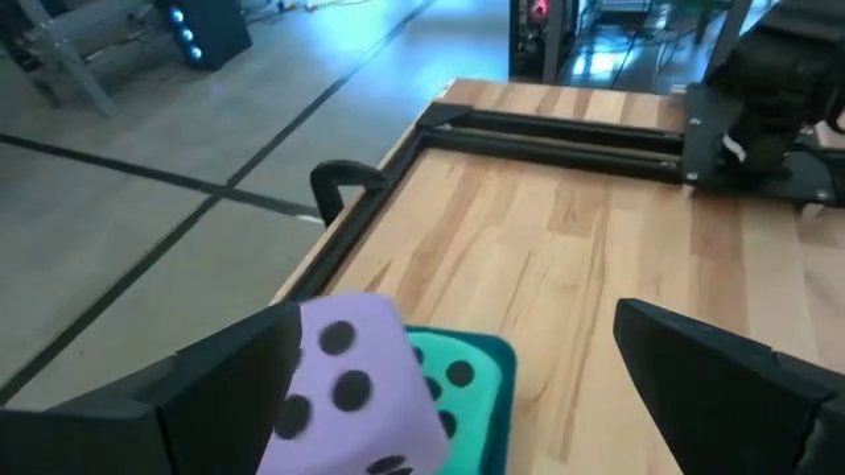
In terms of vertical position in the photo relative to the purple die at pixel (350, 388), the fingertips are further up.
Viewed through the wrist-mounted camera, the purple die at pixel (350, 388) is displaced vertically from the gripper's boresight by 6 centimetres down.
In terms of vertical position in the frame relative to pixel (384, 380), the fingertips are further up.
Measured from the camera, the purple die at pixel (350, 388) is 17 centimetres away.
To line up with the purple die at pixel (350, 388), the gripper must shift left.
